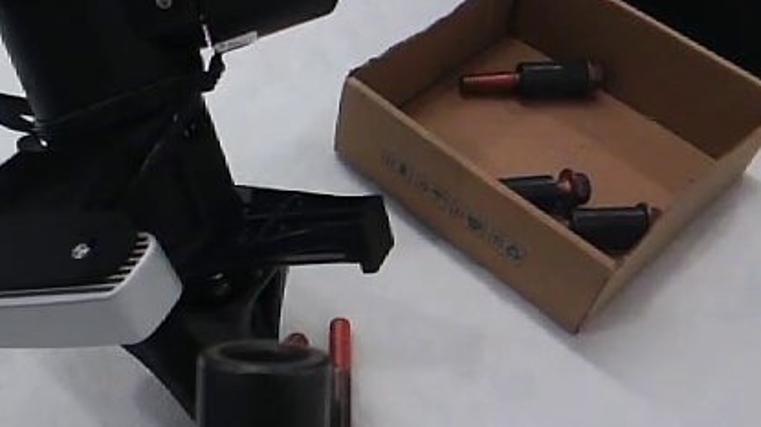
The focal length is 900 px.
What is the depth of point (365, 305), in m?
0.39
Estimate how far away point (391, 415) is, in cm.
36.3
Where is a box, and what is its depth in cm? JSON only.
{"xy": [679, 121], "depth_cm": 44.5}
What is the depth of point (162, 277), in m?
0.21
